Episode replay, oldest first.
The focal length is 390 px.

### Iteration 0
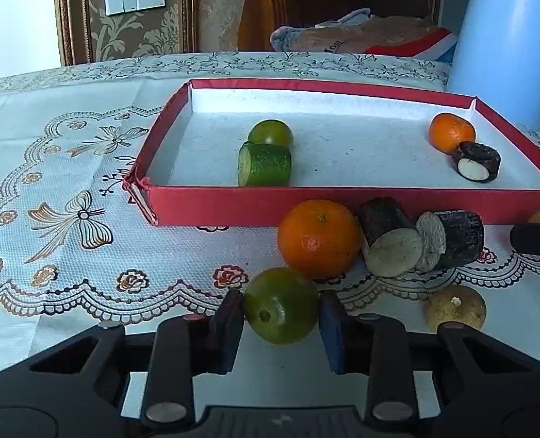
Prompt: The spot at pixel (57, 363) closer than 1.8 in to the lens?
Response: no

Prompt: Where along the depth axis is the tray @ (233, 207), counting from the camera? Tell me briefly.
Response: 8.6 in from the camera.

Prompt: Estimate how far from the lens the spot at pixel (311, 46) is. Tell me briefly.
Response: Approximately 41.8 in.


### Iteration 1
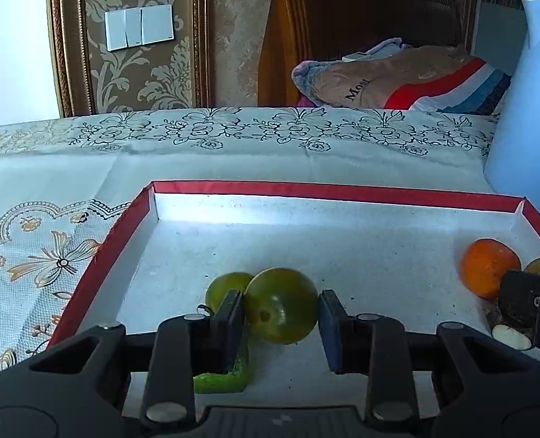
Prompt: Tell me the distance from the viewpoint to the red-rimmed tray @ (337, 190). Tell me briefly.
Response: I'd say 11.4 in.

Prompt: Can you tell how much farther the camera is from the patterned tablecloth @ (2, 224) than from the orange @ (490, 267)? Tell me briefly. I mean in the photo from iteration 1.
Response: Depth difference is 2.8 in.

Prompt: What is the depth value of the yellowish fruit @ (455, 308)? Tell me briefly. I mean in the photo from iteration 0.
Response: Its depth is about 6.3 in.


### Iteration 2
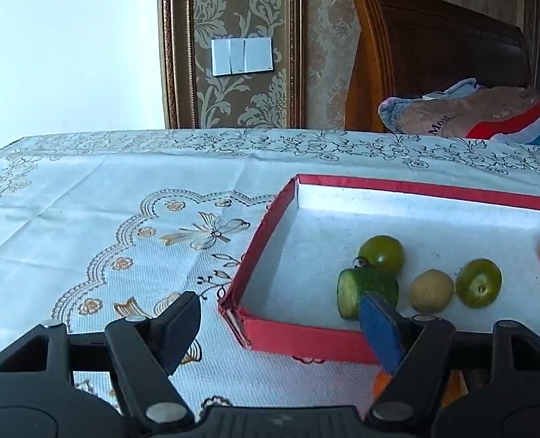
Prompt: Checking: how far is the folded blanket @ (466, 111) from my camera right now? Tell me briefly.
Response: About 43.3 in.

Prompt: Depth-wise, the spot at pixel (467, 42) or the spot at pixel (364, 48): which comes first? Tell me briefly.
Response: Looks like the spot at pixel (364, 48).

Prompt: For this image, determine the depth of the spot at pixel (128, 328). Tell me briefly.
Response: It's roughly 3.6 in from the lens.

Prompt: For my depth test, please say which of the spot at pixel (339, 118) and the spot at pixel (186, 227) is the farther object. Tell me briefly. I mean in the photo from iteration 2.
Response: The spot at pixel (339, 118), it's more distant.

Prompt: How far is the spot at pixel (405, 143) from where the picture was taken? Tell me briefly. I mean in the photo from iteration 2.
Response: I'd say 21.9 in.


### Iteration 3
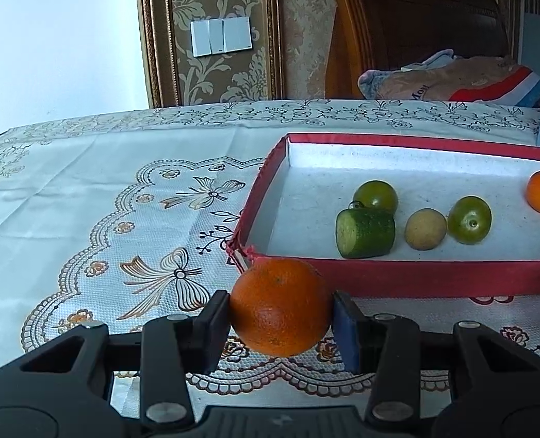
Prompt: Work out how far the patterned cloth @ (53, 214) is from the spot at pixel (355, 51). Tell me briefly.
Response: I'd say 41.9 in.

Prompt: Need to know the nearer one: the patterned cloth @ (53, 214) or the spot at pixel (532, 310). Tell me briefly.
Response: The spot at pixel (532, 310) is nearer.

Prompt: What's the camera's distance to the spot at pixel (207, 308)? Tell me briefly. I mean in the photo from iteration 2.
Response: 9.9 in from the camera.

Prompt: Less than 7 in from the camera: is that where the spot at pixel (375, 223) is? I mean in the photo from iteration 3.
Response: no

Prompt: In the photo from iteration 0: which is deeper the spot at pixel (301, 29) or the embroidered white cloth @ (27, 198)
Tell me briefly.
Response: It's the spot at pixel (301, 29).

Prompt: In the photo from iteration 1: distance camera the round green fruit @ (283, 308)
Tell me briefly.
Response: Roughly 5.6 in.

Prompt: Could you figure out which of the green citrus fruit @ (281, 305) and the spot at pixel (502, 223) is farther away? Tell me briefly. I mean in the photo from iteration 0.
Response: That's the spot at pixel (502, 223).

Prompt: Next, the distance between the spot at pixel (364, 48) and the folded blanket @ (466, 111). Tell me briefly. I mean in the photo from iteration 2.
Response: About 15.3 in, straight-line.

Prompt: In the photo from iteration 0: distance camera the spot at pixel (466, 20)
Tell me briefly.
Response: Maybe 16.2 in.

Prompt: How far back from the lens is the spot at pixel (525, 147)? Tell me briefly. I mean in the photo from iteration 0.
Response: 11.7 in or so.

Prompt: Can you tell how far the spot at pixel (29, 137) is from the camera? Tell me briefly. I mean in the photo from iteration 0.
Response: The spot at pixel (29, 137) sits about 13.0 in away.

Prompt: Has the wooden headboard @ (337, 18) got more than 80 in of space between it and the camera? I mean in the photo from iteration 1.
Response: no

